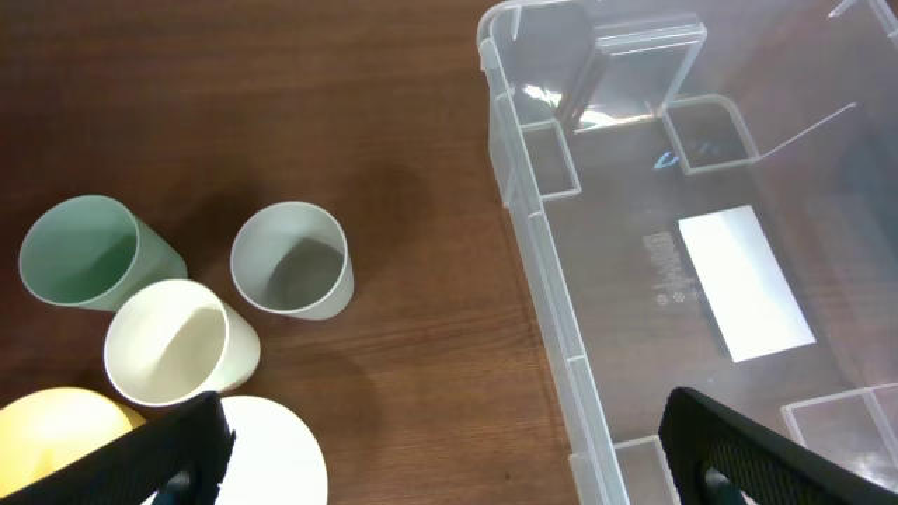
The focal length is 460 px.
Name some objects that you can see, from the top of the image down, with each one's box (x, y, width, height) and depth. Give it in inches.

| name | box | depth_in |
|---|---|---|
| clear plastic bin | [477, 0, 421, 504] | 16.0 |
| green cup | [20, 195, 167, 116] | 13.6 |
| gray cup | [230, 202, 124, 118] | 14.5 |
| clear plastic bin | [783, 384, 115, 108] | 13.6 |
| yellow bowl | [0, 387, 145, 111] | 12.9 |
| white plate | [216, 396, 112, 109] | 13.0 |
| clear plastic bin | [615, 435, 64, 70] | 13.2 |

